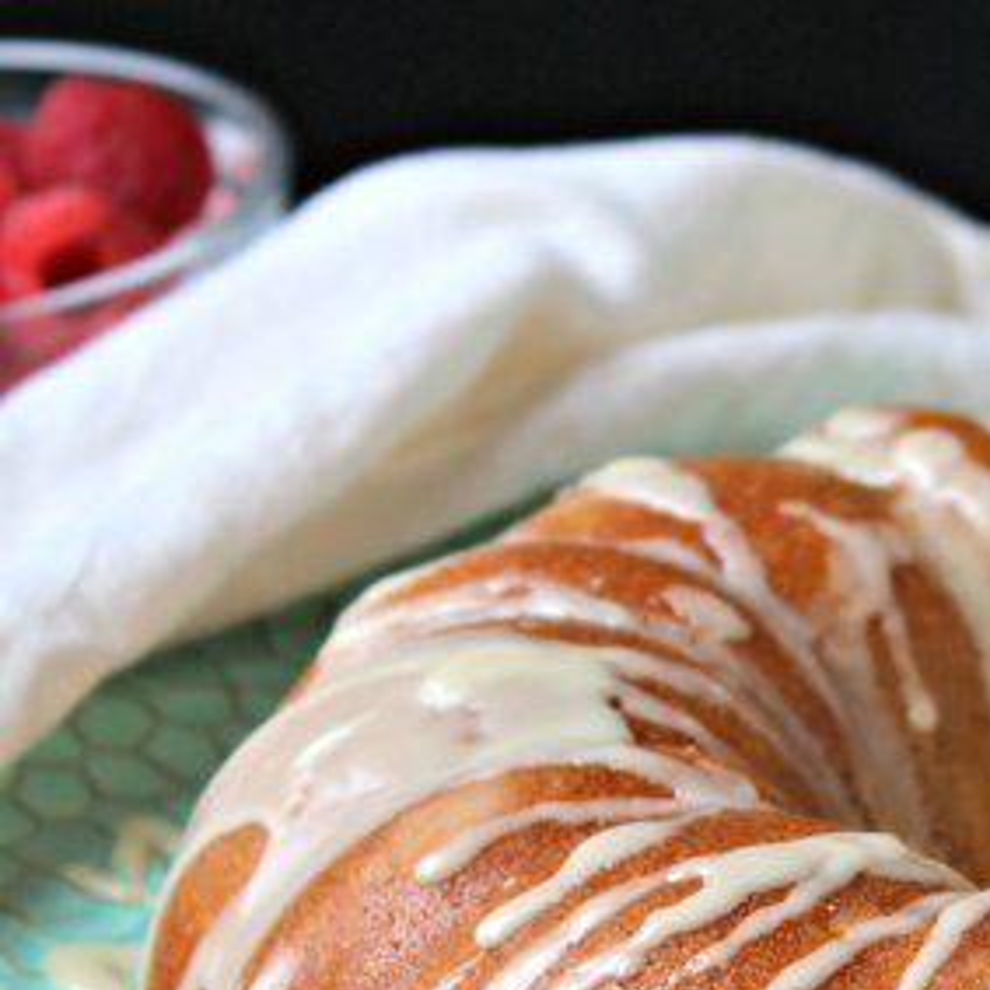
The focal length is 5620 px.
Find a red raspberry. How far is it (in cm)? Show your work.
Location: (120, 148)
Opposite edges: (36, 113), (211, 183)
Size in pixels = sqrt((211 - 36)**2 + (183 - 113)**2) = 188 px
Real size ~ 2.4 cm
Distance = focal length * real size / size in pixels = 5620 * 2.4 / 188 = 71.7 cm
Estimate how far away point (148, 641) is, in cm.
61.0
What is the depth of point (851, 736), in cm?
56.6
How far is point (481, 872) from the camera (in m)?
0.52
